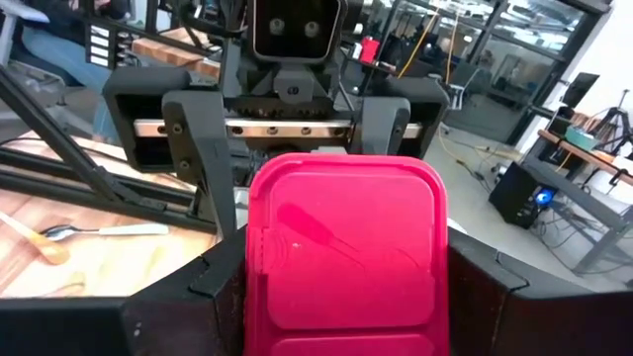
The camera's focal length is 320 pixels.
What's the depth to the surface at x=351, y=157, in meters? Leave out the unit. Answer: 0.074
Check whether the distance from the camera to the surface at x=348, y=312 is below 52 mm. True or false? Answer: False.
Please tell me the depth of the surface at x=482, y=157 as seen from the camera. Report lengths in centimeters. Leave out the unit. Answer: 459.0
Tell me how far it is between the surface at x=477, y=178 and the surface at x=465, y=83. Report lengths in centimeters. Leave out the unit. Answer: 151.9
